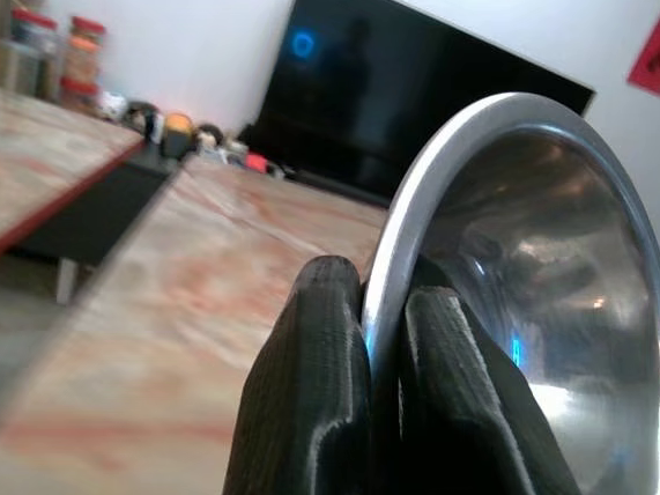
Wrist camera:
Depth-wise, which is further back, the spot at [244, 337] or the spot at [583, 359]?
The spot at [244, 337]
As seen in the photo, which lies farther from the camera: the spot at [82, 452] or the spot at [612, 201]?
The spot at [82, 452]
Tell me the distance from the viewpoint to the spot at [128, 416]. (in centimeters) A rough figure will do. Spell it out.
Twenty-nine centimetres
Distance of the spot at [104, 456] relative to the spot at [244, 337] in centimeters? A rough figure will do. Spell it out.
Seventeen centimetres
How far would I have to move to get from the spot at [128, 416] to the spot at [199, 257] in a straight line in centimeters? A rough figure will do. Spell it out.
Twenty-seven centimetres
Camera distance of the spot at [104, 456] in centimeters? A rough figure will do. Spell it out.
Twenty-six centimetres
